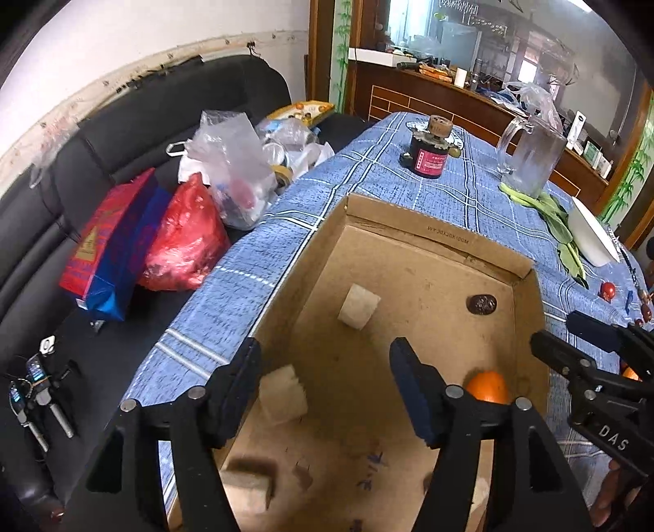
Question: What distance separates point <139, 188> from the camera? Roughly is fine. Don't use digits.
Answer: Sixteen inches

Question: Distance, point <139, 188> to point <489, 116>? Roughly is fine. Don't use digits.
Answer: Forty-two inches

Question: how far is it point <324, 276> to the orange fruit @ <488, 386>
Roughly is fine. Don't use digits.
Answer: Six inches

